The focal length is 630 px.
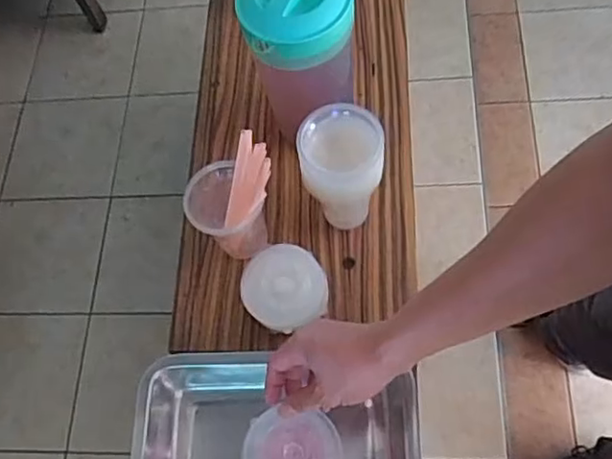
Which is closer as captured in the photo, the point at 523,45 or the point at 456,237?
the point at 456,237

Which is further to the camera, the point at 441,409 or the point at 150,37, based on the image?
the point at 150,37

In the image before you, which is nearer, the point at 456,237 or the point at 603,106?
the point at 456,237

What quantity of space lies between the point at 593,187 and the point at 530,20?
1427 millimetres

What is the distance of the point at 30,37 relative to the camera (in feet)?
5.749

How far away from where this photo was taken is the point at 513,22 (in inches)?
65.80

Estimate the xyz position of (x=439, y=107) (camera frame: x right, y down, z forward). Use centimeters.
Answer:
(31.6, -28.9, 149.3)

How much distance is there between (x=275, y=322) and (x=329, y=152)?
0.203 m

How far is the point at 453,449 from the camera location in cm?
126.1

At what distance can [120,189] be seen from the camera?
155.1 cm

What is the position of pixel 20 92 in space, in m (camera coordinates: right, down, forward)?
(-0.753, -0.361, 1.670)

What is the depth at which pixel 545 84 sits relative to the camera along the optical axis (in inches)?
62.76

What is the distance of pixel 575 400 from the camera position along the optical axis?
1313 mm

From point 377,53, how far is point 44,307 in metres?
0.975

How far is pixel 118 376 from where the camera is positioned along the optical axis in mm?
1332

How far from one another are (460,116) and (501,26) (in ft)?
1.135

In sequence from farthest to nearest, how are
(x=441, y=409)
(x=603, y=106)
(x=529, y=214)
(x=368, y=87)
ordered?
1. (x=603, y=106)
2. (x=441, y=409)
3. (x=368, y=87)
4. (x=529, y=214)

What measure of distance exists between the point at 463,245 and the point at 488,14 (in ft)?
2.249

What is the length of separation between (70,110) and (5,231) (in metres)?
0.351

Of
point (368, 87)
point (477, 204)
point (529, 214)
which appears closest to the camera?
point (529, 214)

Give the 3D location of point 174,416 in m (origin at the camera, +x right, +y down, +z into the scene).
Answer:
(-0.152, 0.216, 0.731)

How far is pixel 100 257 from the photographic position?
1.418 meters

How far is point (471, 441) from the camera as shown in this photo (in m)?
1.265
